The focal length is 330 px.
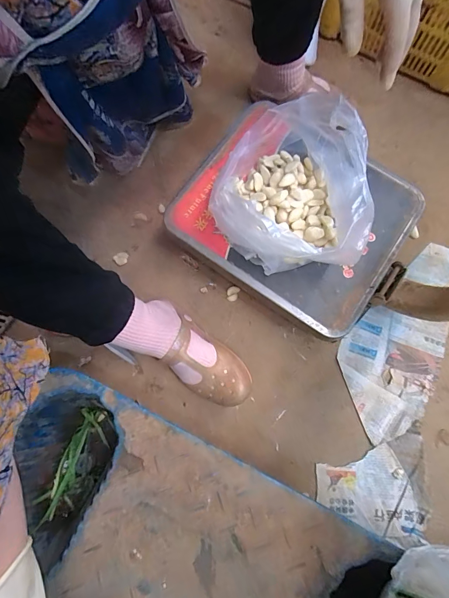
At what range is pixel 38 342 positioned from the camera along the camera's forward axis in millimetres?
281

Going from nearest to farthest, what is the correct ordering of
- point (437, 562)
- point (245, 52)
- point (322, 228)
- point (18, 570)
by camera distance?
point (18, 570)
point (437, 562)
point (322, 228)
point (245, 52)

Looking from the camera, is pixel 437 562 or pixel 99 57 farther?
pixel 99 57

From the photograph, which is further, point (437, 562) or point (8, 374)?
point (437, 562)

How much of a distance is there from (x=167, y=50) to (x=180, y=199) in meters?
0.206

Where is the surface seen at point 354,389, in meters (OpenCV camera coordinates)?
(0.213, 0.148, 0.548)

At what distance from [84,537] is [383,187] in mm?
626

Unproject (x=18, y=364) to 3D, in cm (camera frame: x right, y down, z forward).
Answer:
(-16.2, 5.1, 26.3)

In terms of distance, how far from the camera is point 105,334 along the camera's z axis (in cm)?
39.5

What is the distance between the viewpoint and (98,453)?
51.3 centimetres

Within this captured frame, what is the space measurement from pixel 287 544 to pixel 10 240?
1.424 ft

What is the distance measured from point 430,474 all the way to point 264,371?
11.42 inches

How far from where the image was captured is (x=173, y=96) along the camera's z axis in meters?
0.591

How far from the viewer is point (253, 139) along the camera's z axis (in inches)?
20.28

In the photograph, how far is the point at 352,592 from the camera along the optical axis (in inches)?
18.80

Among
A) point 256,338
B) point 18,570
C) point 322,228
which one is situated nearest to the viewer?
point 18,570

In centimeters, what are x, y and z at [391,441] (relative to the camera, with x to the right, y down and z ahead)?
(26.0, 22.2, 52.2)

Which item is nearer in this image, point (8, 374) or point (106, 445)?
point (8, 374)

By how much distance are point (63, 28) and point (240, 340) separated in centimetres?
45.1

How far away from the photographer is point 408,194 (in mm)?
534

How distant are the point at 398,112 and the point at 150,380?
2.335 feet

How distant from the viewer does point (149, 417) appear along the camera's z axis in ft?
1.356

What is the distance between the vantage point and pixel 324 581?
0.372 m
